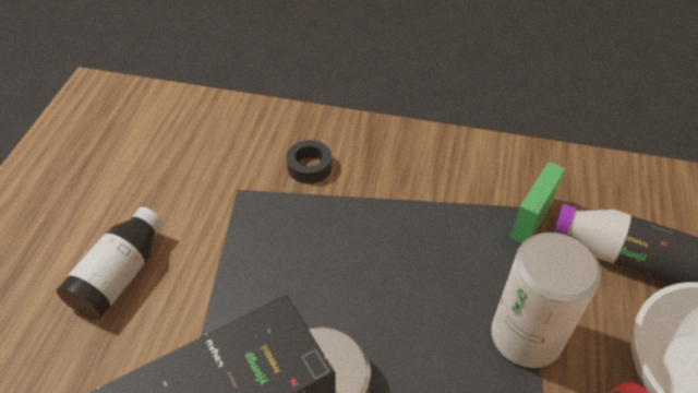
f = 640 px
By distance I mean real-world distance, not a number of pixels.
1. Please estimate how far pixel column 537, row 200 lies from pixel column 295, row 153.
27 centimeters
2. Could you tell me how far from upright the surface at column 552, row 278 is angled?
90°
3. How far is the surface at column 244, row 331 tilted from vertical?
90°
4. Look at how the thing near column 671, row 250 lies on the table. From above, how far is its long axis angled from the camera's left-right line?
25°
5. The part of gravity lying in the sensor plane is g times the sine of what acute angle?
40°
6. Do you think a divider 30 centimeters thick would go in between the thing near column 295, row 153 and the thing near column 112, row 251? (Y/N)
N
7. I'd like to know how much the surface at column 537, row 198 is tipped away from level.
0°
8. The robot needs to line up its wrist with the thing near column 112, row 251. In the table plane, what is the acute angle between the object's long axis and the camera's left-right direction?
65°
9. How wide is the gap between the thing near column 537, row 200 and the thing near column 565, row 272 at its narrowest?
7 centimeters
